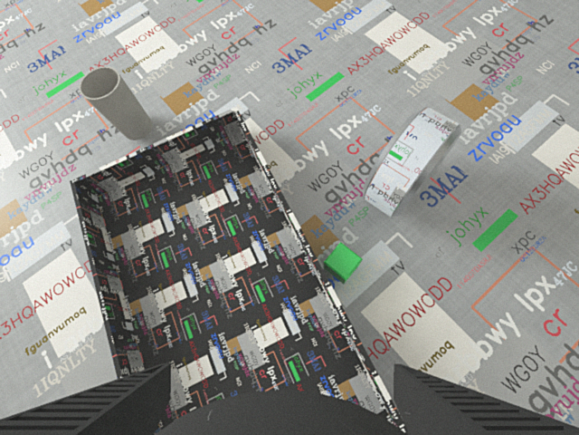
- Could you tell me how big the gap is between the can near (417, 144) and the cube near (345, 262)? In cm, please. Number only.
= 4
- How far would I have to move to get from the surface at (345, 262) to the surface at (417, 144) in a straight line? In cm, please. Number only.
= 10
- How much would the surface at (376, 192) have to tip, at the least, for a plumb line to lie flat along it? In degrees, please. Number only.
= 13
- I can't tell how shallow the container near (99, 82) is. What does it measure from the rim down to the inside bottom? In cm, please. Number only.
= 6
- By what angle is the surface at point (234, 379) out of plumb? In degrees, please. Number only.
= 90
